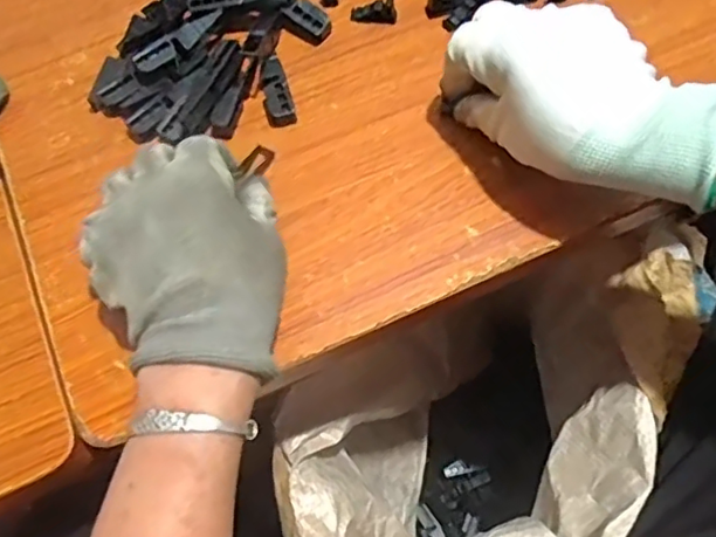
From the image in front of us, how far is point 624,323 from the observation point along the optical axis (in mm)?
480

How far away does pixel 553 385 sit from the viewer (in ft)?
2.269

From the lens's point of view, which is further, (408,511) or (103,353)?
(408,511)

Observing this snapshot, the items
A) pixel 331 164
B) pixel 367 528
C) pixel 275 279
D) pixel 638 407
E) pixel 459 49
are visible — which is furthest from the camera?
pixel 367 528

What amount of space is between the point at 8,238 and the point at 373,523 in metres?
0.339

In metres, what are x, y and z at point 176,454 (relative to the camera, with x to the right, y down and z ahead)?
(-0.079, 0.080, 0.291)

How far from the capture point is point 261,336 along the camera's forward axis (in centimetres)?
31.3

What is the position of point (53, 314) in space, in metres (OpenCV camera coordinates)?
(-0.173, 0.026, 0.383)

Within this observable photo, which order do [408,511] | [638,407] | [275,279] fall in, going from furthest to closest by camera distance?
[408,511], [638,407], [275,279]

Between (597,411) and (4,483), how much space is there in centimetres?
38.5

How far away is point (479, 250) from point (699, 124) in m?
0.130

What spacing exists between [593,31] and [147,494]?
12.20 inches

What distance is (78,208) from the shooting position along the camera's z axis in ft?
1.348

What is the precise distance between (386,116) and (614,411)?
0.260 m

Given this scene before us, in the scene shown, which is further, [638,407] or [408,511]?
[408,511]

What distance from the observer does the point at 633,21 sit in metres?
0.455

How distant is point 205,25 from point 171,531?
308 mm

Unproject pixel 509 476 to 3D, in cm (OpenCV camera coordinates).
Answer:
(16.9, 23.2, 75.3)

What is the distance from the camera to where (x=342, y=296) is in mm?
381

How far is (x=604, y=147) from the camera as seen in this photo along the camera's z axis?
0.326 metres

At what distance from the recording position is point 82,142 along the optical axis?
429mm

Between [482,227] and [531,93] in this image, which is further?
[482,227]

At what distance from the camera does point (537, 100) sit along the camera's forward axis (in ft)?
1.098
